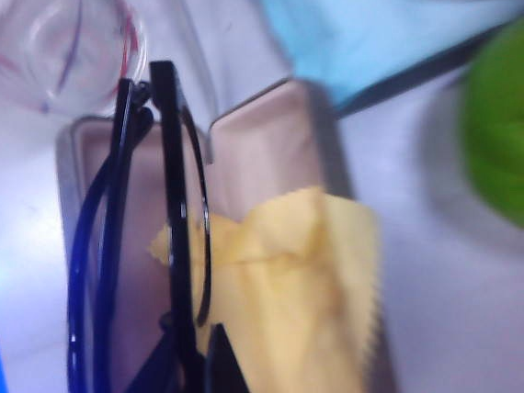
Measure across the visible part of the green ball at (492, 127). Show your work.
True size ≈ 5.2 cm
Edge pixels: (492, 40), (492, 206)
Apparent size = 206 - 40 = 166 px
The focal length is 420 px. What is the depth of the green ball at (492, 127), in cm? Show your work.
Depth = focal length · true size / apparent size = 420 · 5.2 / 166 = 13.2 cm
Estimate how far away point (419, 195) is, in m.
0.178
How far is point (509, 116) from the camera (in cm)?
11.8
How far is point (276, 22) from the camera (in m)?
0.180
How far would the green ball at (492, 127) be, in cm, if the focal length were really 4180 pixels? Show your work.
Depth = focal length · true size / apparent size = 4180 · 5.2 / 166 = 130.9 cm
